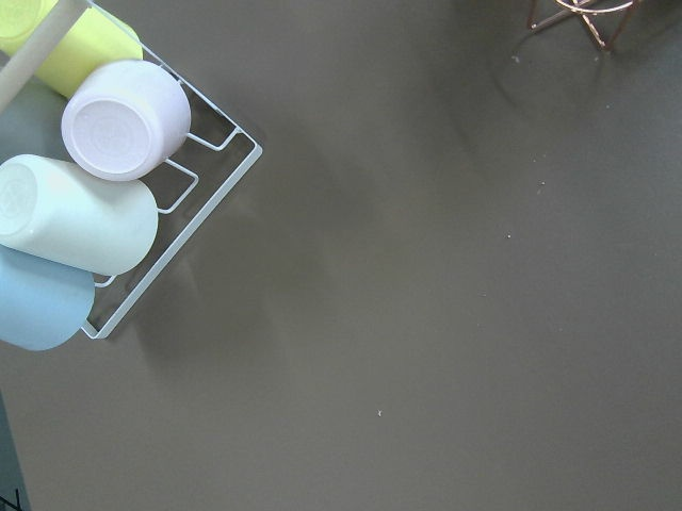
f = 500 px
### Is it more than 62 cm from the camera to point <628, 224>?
Nope.

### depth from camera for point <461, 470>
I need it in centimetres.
37.4

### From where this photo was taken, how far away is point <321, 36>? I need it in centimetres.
44.1

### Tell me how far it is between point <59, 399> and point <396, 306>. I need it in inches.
12.6

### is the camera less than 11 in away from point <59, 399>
Nope.

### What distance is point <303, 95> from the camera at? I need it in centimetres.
43.8

